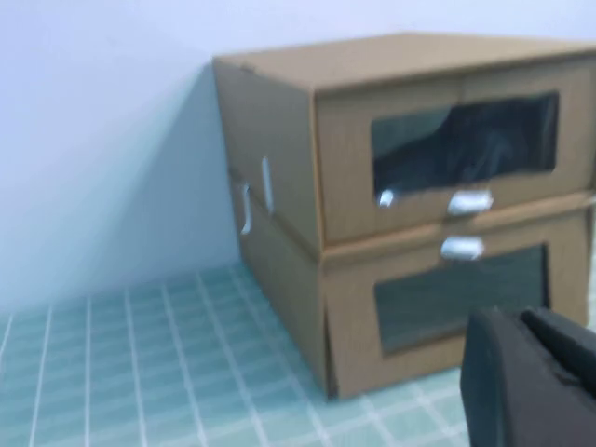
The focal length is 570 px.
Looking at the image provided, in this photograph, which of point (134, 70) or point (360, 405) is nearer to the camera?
point (360, 405)

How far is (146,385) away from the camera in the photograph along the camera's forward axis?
0.577 metres

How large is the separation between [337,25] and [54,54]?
1.174ft

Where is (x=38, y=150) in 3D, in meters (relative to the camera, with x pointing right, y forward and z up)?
(-0.315, 0.704, 0.097)

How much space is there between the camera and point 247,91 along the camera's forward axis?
58.6 cm

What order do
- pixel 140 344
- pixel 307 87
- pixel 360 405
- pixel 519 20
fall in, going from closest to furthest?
pixel 307 87 < pixel 360 405 < pixel 140 344 < pixel 519 20

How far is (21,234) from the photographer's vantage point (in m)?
0.732

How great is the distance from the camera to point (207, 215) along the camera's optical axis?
0.800 meters

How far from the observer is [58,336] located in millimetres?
684

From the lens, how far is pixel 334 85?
42.3 centimetres

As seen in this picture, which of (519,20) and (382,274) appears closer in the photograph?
(382,274)

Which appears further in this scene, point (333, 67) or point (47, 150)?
point (47, 150)

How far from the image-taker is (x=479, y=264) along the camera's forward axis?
53.0 centimetres

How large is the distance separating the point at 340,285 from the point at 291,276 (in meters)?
0.089

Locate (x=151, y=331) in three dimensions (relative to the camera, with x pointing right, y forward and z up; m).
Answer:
(-0.169, 0.674, -0.121)

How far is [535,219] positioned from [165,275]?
501mm

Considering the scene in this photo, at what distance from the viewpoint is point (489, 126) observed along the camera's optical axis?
1.577ft

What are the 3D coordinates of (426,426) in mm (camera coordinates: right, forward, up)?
(112, 483, -168)

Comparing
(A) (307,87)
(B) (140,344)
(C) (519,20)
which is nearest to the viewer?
(A) (307,87)

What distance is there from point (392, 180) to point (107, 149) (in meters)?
0.415

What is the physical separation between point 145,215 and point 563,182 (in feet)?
1.686

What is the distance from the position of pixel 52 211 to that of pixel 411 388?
0.497 meters

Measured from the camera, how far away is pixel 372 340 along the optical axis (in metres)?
0.507
